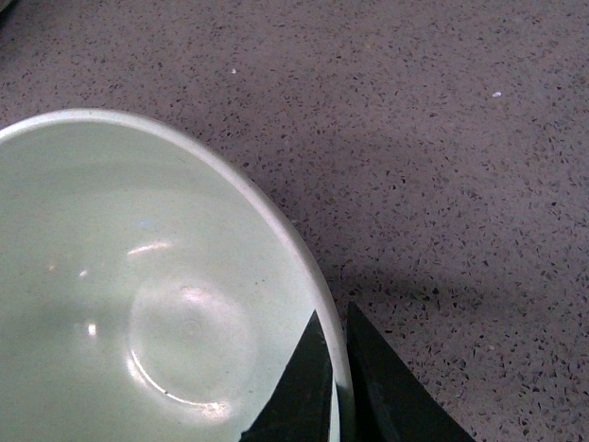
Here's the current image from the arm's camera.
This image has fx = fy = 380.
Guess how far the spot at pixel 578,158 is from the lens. 0.179 m
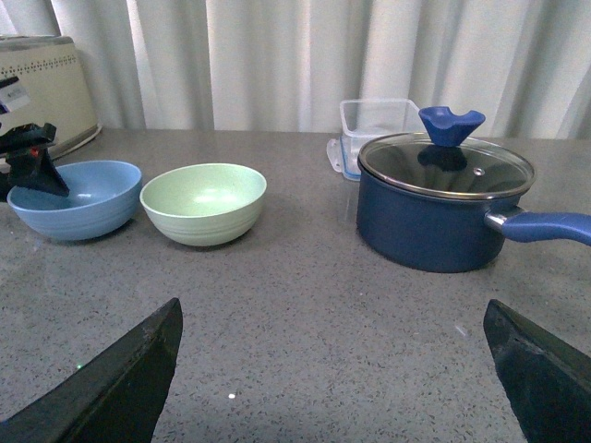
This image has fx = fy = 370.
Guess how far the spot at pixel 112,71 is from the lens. 0.748 m
